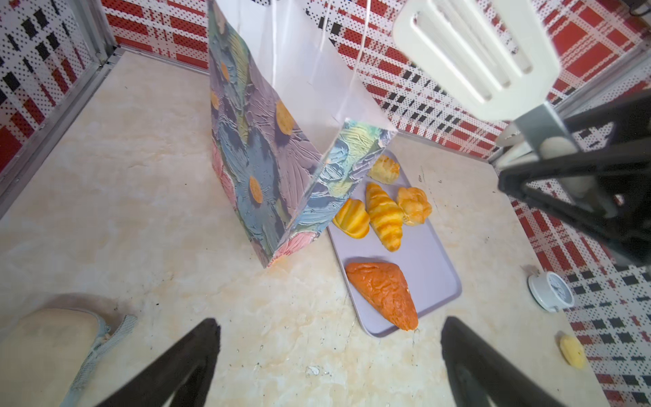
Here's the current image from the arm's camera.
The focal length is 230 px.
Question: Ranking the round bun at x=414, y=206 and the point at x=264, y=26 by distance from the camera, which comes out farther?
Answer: the round bun at x=414, y=206

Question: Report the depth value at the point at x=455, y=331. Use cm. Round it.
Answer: ~8 centimetres

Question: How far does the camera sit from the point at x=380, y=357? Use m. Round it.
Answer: ~0.38 metres

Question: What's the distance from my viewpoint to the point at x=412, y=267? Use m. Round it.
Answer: ~0.48 metres

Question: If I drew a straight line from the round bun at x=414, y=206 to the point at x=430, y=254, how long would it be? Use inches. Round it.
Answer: ~4 inches

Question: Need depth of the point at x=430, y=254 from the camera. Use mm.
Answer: ~519 millimetres

